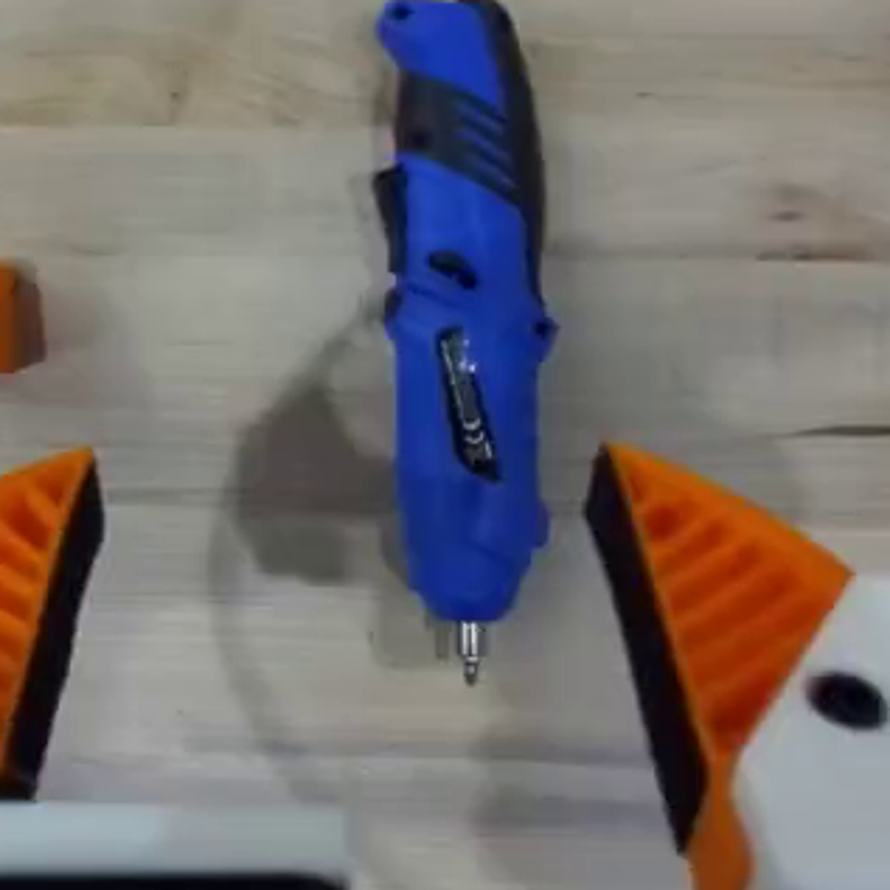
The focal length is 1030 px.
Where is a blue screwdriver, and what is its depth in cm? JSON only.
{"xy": [464, 301], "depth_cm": 32.2}
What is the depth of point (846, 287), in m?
0.353
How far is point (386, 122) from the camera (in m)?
0.362
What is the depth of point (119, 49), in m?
0.367
